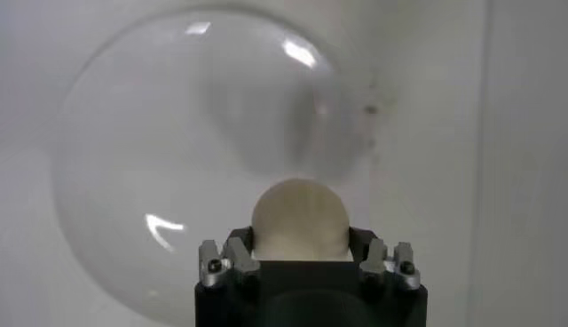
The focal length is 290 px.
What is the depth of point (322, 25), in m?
0.314
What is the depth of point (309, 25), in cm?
31.0
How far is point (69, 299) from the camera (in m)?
0.287
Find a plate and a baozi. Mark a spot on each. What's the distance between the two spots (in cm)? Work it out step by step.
Plate: pixel (133, 159), depth ≈ 28.9 cm
Baozi: pixel (299, 219), depth ≈ 20.9 cm
Gap across the image ≈ 16.9 cm
Depth gap = 28.9 − 20.9 = 8.0 cm
Distance = √(gap across the image² + depth gap²) = √(16.9² + 8.0²) = 18.7 cm
